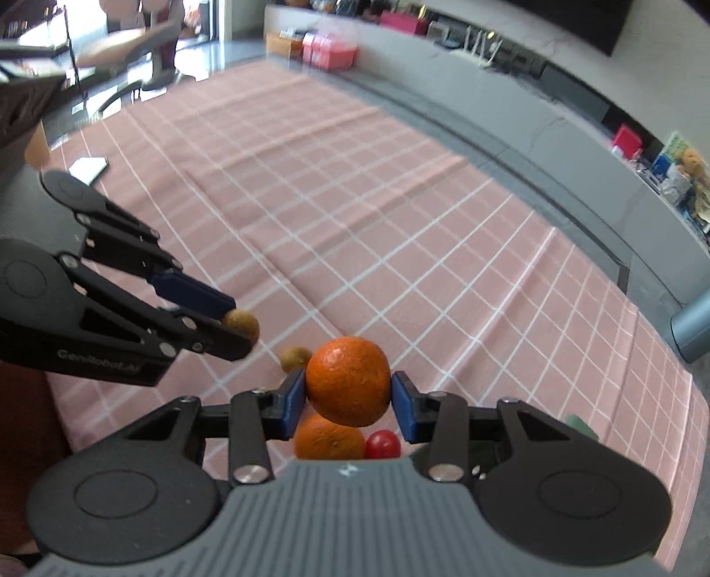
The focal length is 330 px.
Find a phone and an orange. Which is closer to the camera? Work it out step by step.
Phone: pixel (87, 169), depth ~ 33.9 cm
Orange: pixel (349, 371), depth ~ 13.6 cm
Compare the depths: 13.6 < 33.9
Closer to the camera: orange
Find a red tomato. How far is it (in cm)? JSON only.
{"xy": [383, 443], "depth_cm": 20.3}
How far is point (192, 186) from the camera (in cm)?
33.9
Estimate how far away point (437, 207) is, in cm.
37.3
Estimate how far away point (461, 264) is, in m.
0.329
